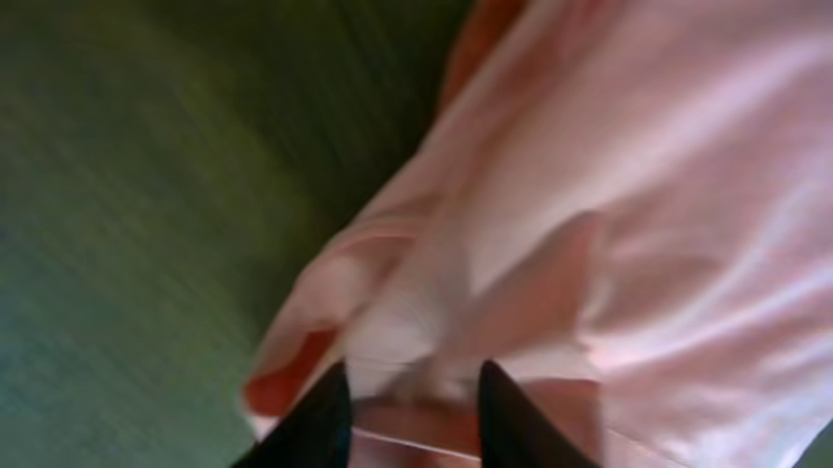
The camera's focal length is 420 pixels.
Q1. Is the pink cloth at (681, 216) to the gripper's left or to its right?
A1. Right.

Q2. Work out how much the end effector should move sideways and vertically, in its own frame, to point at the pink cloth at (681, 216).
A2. It's 71 millimetres to the right and 27 millimetres up.

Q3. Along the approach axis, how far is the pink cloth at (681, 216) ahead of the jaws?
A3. About 32 millimetres, forward only.

